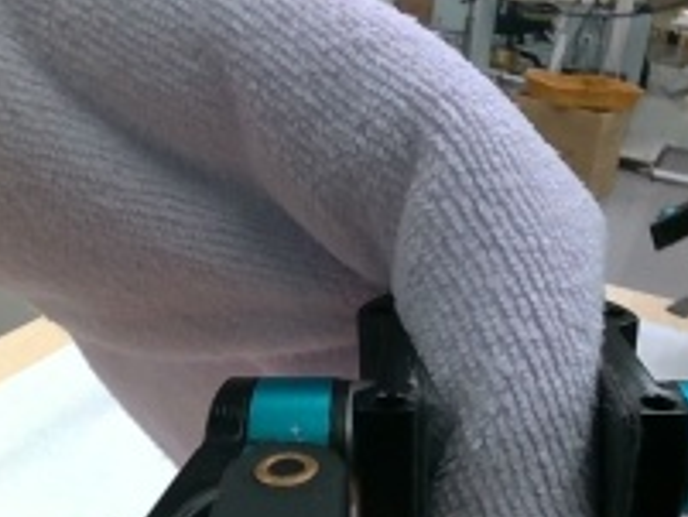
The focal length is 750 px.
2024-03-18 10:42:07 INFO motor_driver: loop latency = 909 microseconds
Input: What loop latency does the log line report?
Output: The log line reports a loop latency of 909 microseconds.
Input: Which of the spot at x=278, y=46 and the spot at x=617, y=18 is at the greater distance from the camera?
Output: Ranking the spot at x=278, y=46 and the spot at x=617, y=18 by depth, the farther comes out as the spot at x=617, y=18.
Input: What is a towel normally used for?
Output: Drying things or wiping them.
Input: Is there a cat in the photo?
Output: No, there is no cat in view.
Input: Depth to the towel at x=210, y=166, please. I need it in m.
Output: In camera coordinates, the towel at x=210, y=166 has a depth of 0.100 metres.
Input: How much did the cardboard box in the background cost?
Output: Can't tell from the photo.
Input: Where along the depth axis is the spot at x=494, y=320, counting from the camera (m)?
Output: Relative to the camera, the spot at x=494, y=320 sits at a depth of 0.082 metres.
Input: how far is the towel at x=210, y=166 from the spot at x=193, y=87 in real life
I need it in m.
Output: The Euclidean distance from the spot at x=193, y=87 to the towel at x=210, y=166 measures 0.010 metres.
